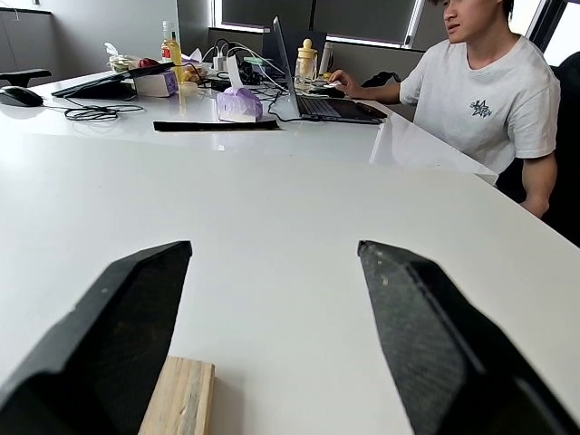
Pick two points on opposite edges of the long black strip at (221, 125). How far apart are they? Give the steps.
Physical size ≈ 26.5 cm
Endpoints: (154, 127), (277, 124)
Size in the image = √((277 − 154)² + (127 − 124)²) = 123 px
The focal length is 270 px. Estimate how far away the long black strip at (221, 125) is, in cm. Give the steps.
Distance = focal length × physical size ÷ size in the image = 270 × 26.5 ÷ 123 = 58.2 cm
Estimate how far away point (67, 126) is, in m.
0.53
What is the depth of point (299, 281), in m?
0.23
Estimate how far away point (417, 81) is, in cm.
91.9
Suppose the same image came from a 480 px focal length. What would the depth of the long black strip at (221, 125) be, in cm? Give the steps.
Distance = focal length × physical size ÷ size in the image = 480 × 26.5 ÷ 123 = 103.4 cm
